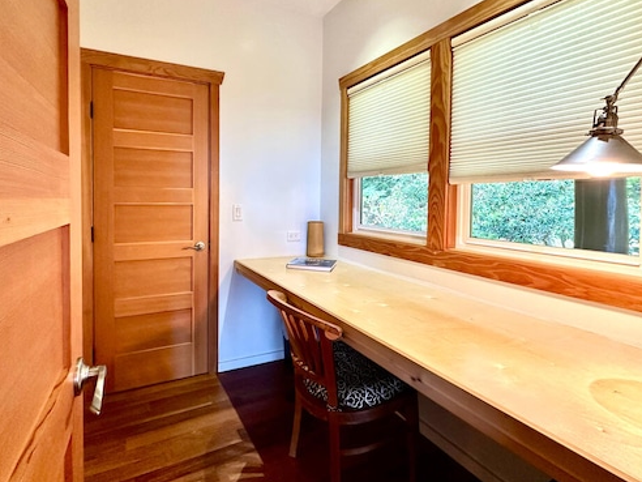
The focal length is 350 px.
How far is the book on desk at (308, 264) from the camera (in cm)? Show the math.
Edge pixels: (287, 263), (335, 265)
Actual size ~ 32.3 cm
Size in the image = sqrt((335 - 287)**2 + (265 - 263)**2) = 48 px
Distance = focal length * actual size / size in the image = 350 * 32.3 / 48 = 235.5 cm
